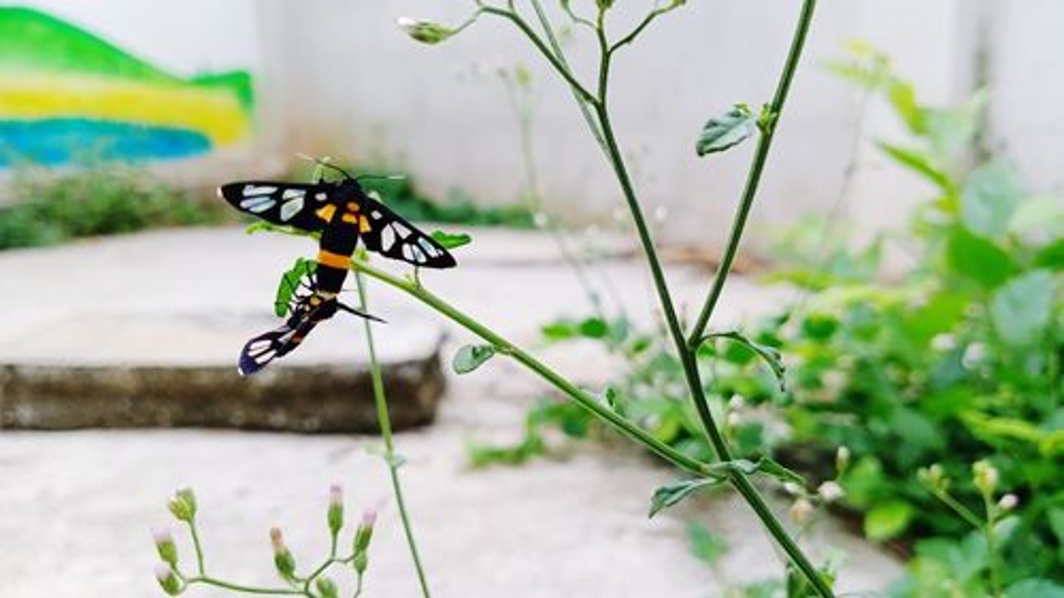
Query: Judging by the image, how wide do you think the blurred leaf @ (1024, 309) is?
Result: About 26 mm.
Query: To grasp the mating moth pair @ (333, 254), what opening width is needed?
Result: About 31 mm.
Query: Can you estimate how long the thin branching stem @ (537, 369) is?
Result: About 61 mm.
